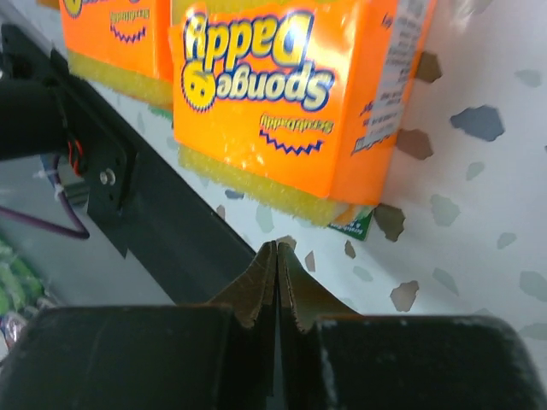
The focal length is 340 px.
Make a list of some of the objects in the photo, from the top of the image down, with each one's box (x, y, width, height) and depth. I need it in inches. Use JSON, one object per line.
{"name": "orange sponge pack", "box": [170, 0, 265, 206], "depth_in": 3.6}
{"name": "orange sponge pack", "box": [59, 0, 114, 107], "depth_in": 5.1}
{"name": "green plastic package", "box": [0, 234, 44, 81], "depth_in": 18.4}

